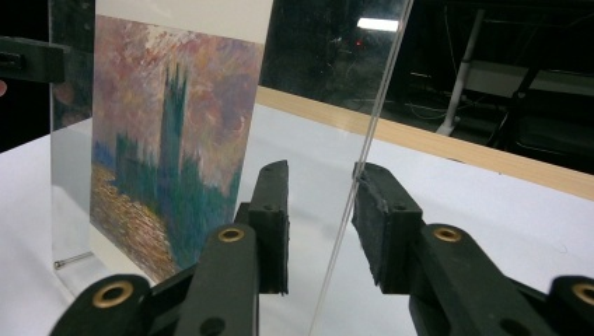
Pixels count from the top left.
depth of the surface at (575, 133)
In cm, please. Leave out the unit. 84.3
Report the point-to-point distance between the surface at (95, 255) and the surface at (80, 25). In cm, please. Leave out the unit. 16.3
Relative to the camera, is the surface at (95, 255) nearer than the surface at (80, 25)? No.
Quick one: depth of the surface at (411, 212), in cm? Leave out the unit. 7.4
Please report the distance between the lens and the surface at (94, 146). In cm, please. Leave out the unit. 19.8
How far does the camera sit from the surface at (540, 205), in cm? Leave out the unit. 32.6
